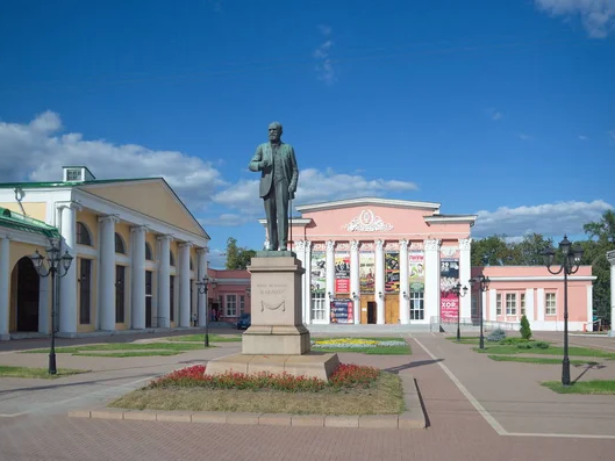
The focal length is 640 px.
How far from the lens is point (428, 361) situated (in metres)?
24.0

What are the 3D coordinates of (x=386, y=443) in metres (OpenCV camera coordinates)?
(1.17, 3.14, 9.43)

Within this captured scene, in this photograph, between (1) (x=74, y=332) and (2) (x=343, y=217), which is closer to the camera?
(1) (x=74, y=332)

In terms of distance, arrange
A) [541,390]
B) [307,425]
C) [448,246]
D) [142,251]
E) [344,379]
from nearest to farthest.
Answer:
[307,425] < [344,379] < [541,390] < [142,251] < [448,246]

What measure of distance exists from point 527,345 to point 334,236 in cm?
3265

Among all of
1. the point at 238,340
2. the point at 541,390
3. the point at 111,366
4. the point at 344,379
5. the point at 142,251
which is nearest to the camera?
the point at 344,379

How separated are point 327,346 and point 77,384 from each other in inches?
700

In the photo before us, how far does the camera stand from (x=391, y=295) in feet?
203

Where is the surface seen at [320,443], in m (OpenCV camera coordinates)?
(0.19, 3.14, 9.44)

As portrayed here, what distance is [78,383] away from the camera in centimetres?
1619

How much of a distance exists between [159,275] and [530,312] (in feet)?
119

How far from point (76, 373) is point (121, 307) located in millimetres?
32411

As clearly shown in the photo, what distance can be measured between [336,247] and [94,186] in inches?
1058

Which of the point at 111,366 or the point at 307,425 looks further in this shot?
the point at 111,366

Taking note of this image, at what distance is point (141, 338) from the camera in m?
42.6

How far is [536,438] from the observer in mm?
9981

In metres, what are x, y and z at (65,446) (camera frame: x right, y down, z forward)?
(-3.48, 3.11, 9.24)

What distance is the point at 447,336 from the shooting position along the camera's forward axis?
48.6 meters

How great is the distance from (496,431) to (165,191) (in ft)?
161

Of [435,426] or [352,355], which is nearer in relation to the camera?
[435,426]

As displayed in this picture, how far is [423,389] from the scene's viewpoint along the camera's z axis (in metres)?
15.4

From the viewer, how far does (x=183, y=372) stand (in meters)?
13.7

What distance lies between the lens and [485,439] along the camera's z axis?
9843mm
